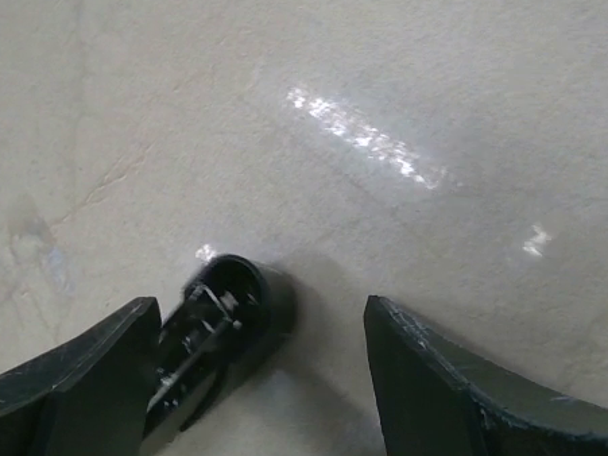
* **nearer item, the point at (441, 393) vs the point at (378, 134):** the point at (441, 393)
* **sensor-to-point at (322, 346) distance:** 16 centimeters
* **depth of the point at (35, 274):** 22 centimeters
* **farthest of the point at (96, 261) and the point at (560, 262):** the point at (96, 261)
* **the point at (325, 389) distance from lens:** 16 centimeters
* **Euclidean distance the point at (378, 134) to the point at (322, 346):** 7 centimeters
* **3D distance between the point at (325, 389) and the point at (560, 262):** 7 centimeters
